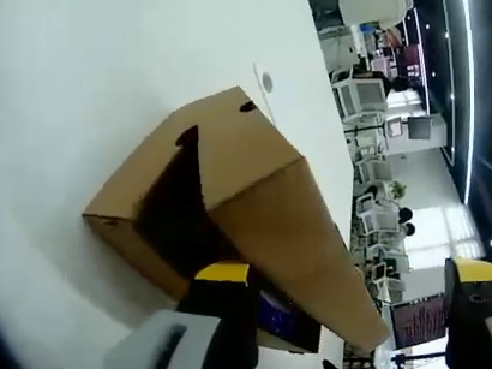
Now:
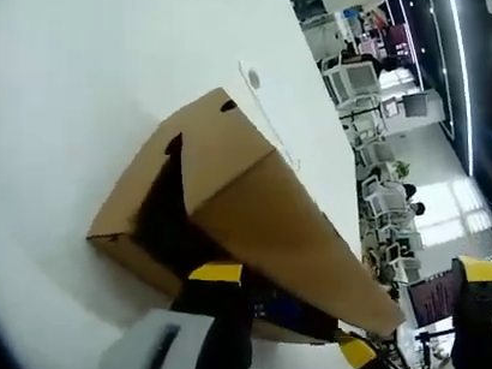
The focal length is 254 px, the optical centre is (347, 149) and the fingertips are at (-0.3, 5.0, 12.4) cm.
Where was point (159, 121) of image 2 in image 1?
[169, 111]
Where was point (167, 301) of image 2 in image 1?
[165, 295]
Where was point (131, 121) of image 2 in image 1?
[141, 107]
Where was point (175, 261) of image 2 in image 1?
[174, 255]
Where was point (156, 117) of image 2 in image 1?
[166, 106]
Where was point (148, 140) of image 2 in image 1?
[157, 127]
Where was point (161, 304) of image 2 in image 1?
[160, 300]
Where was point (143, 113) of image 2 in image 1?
[154, 101]
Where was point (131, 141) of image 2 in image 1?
[141, 124]
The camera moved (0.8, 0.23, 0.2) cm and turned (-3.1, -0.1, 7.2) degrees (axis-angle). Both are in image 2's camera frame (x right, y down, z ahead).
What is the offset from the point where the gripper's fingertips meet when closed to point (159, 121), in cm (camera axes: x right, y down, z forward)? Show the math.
Same point in image 1: (169, 111)
Lens distortion: too large to triangulate
Depth ≈ 21.1 cm
Right of the camera ≈ -19.9 cm
Down from the camera ≈ -2.9 cm
Offset = (right, down, depth) − fingertips = (-19.9, -2.9, 21.1) − (-0.3, 5.0, 12.4) = (-19.6, -7.9, 8.7) cm
Between the fingers? no
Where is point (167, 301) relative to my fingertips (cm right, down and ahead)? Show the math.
Same point in image 1: (165, 295)
Lens distortion: too large to triangulate
Depth ≈ 15.3 cm
Right of the camera ≈ -16.2 cm
Down from the camera ≈ 13.6 cm
Offset = (right, down, depth) − fingertips = (-16.2, 13.6, 15.3) − (-0.3, 5.0, 12.4) = (-15.9, 8.6, 2.9) cm
Between the fingers? no
